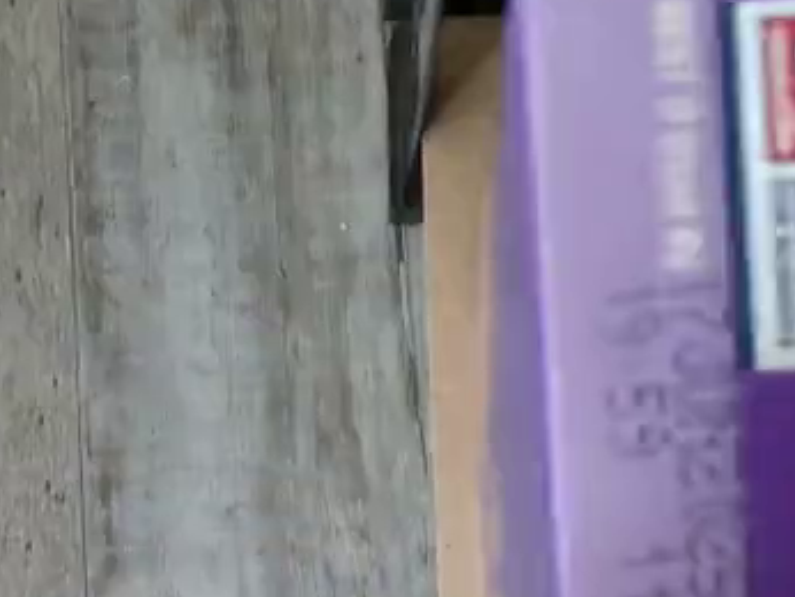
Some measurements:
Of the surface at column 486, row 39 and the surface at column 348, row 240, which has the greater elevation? The surface at column 486, row 39.
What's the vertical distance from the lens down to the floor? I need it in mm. 366 millimeters.
